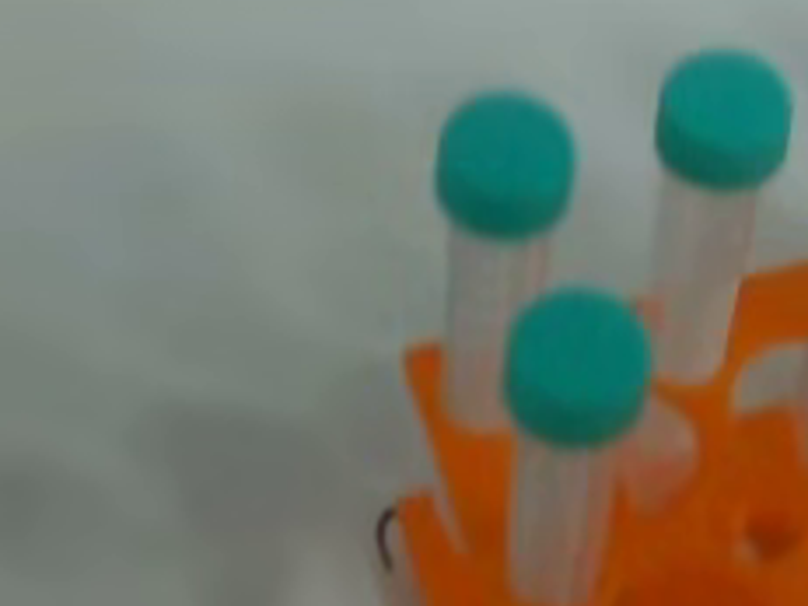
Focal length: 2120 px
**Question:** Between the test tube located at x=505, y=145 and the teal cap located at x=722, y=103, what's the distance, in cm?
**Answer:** roughly 3.5 centimetres

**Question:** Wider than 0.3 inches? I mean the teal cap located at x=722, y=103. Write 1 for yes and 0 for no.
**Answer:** 1

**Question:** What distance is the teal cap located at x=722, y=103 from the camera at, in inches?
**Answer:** roughly 12.8 inches

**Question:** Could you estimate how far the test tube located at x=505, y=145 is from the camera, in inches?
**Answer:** roughly 12.4 inches

